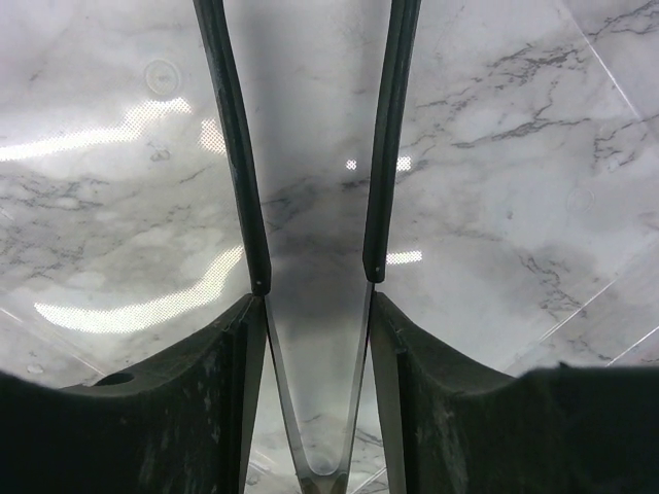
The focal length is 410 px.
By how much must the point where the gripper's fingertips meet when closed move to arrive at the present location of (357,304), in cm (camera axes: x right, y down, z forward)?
(1.6, 0.1, 0.7)

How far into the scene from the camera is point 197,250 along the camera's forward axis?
5.71 inches

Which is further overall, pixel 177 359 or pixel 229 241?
pixel 229 241

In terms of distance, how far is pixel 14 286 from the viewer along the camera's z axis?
14.5cm

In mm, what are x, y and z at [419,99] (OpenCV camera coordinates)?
(29, -50, 133)

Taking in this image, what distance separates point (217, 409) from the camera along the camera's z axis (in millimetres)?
89

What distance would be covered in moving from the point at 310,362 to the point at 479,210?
0.088 m

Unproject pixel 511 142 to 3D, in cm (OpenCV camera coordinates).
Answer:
(6.2, -3.7, 13.9)

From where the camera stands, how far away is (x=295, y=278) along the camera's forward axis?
0.151 metres

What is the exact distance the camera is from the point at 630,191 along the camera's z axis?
0.148 meters

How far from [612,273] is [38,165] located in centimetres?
21.4

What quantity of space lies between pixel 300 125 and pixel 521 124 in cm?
7.6

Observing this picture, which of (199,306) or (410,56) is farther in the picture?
(199,306)

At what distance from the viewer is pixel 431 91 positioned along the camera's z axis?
5.19 inches

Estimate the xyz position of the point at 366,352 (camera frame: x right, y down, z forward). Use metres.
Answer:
(0.014, 0.042, 0.164)

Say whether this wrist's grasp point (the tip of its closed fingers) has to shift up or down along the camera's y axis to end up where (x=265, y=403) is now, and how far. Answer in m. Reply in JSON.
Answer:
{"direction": "down", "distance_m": 0.045}

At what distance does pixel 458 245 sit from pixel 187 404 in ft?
0.367

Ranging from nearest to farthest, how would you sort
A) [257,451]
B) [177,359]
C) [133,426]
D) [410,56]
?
[133,426] → [177,359] → [410,56] → [257,451]

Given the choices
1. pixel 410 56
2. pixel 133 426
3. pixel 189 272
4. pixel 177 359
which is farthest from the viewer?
pixel 189 272

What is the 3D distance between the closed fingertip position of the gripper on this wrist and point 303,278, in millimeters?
10

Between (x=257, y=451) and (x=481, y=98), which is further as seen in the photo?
(x=257, y=451)

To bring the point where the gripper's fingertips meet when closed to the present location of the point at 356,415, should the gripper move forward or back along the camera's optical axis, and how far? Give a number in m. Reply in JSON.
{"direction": "forward", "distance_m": 0.026}

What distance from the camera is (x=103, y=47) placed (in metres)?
0.121

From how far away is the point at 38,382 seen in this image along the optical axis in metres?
0.159

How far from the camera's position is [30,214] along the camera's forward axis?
5.38 inches

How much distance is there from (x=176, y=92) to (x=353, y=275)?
8.6 centimetres

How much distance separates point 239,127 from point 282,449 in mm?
137
